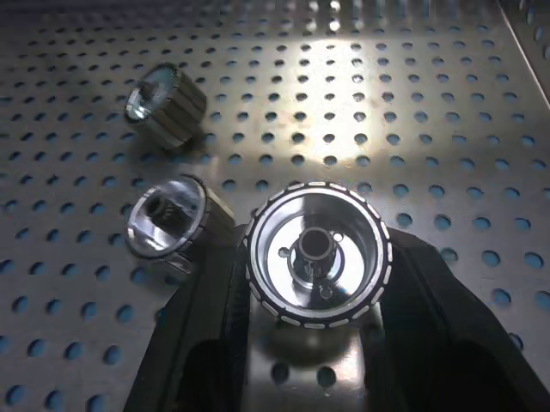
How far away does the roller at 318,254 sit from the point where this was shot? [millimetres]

87 mm

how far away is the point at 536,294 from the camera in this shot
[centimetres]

11.7 cm

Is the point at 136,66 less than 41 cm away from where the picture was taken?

yes

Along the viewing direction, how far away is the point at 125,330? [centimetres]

12.8 cm

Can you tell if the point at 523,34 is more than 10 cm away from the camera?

yes

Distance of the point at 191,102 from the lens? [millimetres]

165 mm

